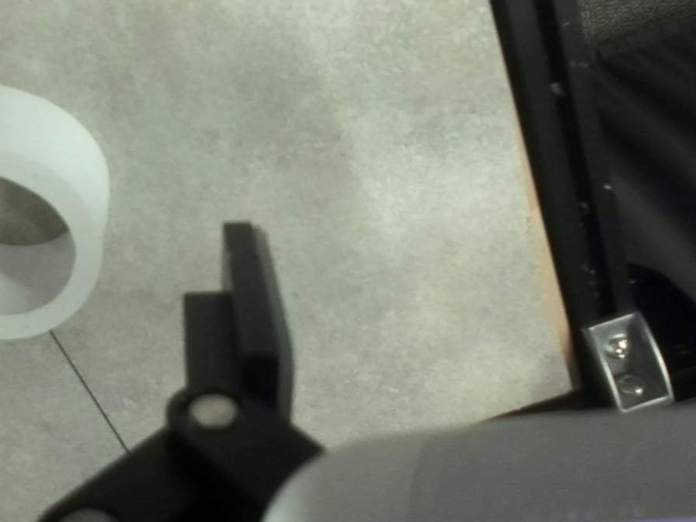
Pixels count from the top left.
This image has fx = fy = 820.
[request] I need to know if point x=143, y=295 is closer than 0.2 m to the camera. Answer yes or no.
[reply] no
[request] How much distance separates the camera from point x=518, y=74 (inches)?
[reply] 10.3 in
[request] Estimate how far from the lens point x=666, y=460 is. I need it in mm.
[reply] 88 mm
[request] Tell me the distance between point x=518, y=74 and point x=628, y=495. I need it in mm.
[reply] 196 mm
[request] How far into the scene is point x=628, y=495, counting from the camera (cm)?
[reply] 8.4 cm
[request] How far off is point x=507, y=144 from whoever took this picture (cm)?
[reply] 27.1 cm
